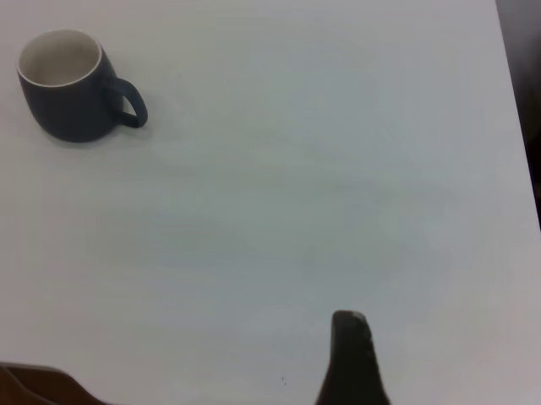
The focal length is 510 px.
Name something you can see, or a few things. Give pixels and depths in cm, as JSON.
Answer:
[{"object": "grey cup", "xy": [72, 83], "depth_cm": 47.6}]

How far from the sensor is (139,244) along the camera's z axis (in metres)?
0.50

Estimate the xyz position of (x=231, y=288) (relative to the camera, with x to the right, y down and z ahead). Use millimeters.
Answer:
(-33, 78, 485)

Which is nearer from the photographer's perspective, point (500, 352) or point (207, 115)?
point (500, 352)

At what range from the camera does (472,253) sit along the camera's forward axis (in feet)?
1.67

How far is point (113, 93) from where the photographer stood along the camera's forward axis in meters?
0.52

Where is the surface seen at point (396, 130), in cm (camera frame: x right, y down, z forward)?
(14.5, -8.6, 57.7)

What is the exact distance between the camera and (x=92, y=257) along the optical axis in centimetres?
49.5

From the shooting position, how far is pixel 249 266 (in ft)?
1.63

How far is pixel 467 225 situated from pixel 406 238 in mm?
65

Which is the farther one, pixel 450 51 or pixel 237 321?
pixel 450 51

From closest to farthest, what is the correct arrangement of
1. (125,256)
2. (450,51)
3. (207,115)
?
(125,256) → (207,115) → (450,51)

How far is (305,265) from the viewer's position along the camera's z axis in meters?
0.50

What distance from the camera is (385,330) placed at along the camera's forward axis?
0.47 m

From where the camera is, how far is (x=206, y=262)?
0.50 meters

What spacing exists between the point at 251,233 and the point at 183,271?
7.6 centimetres

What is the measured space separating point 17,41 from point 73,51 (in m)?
0.14

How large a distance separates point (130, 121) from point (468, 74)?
398 mm
